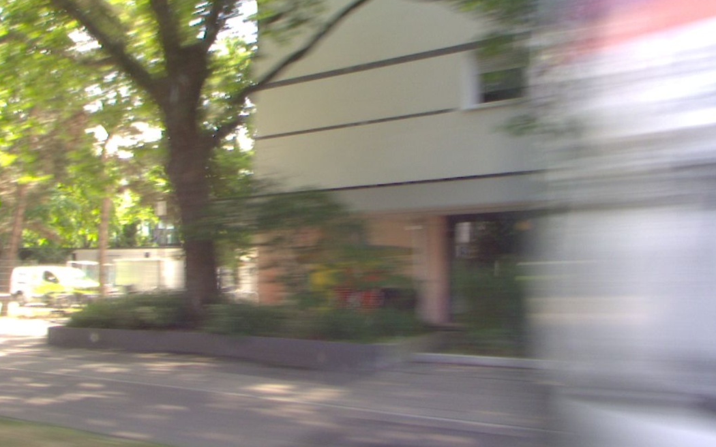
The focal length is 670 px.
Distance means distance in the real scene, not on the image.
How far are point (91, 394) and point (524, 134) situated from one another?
6.52 metres

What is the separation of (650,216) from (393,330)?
778 cm

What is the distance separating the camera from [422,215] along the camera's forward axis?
52.3 feet

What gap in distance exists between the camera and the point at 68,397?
6.93 meters

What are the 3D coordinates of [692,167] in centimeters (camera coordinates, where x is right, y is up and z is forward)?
(87, 13, 186)

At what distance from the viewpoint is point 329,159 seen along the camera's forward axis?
17.4 m

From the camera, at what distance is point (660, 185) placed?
1909 mm

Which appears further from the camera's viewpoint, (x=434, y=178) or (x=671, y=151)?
(x=434, y=178)

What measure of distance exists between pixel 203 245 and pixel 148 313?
1480 millimetres

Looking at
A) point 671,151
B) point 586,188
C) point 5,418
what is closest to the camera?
point 671,151

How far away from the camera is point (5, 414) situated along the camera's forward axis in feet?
20.1

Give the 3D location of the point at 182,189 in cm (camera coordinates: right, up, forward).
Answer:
(-298, 55, 1122)

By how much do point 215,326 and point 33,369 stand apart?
102 inches

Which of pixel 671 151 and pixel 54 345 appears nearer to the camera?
pixel 671 151

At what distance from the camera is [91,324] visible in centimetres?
1150

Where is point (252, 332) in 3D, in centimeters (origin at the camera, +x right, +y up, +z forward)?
(-157, -155, 976)

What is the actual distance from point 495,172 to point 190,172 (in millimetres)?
7150

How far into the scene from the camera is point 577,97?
7.48ft

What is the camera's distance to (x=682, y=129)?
6.19ft

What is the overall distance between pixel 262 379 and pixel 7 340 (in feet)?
23.1

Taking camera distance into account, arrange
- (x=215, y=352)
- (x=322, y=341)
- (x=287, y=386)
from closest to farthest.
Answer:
(x=287, y=386), (x=322, y=341), (x=215, y=352)

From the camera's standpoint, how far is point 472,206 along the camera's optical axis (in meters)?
14.0

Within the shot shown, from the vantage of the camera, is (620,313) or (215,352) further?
(215,352)
